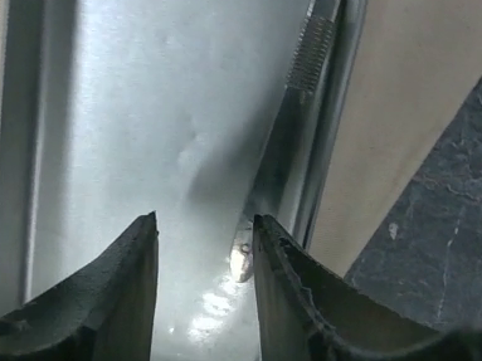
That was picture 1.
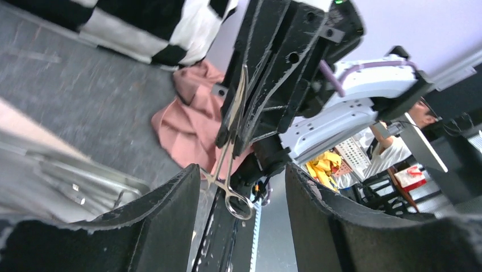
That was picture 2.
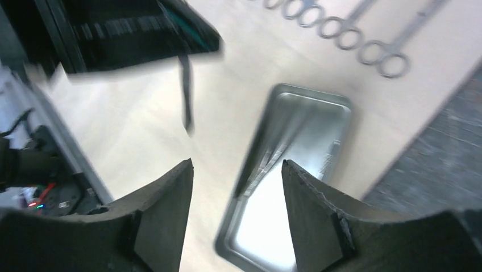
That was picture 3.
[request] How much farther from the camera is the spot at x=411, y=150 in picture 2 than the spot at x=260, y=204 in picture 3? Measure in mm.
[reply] 772 mm.
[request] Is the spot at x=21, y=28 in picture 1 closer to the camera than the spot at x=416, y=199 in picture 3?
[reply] Yes.
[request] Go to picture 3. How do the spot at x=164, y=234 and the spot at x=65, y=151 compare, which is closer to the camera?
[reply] The spot at x=164, y=234.
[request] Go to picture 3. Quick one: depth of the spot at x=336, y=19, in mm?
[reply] 291 mm.
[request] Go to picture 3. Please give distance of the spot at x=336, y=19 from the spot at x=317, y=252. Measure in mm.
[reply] 289 mm.
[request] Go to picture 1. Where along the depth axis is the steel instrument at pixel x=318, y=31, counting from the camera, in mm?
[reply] 159 mm.
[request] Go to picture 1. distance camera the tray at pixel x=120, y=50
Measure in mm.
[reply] 161 mm.
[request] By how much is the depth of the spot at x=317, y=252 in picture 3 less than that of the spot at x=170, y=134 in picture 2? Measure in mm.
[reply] 418 mm.
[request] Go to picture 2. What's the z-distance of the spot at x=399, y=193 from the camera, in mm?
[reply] 3232 mm.
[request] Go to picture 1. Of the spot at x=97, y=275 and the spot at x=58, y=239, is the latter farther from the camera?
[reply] Yes.
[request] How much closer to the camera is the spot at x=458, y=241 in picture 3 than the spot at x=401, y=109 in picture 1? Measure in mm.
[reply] 132 mm.
